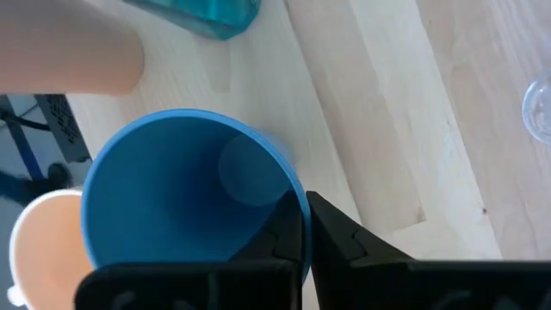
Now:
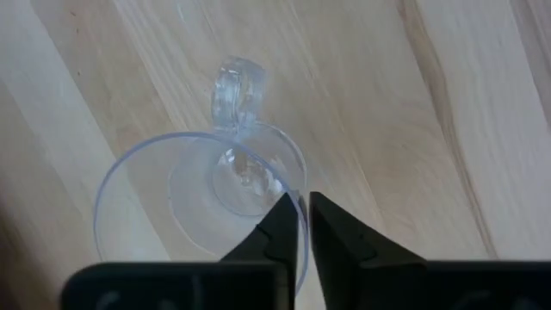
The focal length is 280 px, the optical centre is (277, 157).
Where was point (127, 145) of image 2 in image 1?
[460, 80]
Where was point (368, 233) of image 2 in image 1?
on the gripper
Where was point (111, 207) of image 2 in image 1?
[429, 132]
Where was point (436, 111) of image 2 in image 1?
out of view
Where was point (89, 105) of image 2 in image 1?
[433, 46]
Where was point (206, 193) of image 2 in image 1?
[523, 122]
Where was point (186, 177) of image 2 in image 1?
[508, 108]
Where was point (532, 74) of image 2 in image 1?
out of view
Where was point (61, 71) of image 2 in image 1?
[413, 19]
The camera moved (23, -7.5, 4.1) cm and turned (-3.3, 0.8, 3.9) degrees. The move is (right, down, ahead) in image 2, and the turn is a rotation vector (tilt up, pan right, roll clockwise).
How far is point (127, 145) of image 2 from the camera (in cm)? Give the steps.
In image 1: (460, 80)
Lens distortion: small
Corrected for the turn = (460, 80) rotated by (3.3, -0.8, -3.9) degrees = (452, 51)
Shift in x = 452 - 127 = 325 px
Pixels from centre = 452 - 277 = 175 px
Depth = (focal length · move right - pixels from centre · move ahead) / shift = (280 · 23 - 175 · 4.1) / 325 = (6440 - 717.5) / 325 = 5722.5 / 325 = 17.6 cm
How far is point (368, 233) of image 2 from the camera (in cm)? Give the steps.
In image 1: it moves with the camera, so can't triangulate
Depth ≈ 7.1 cm
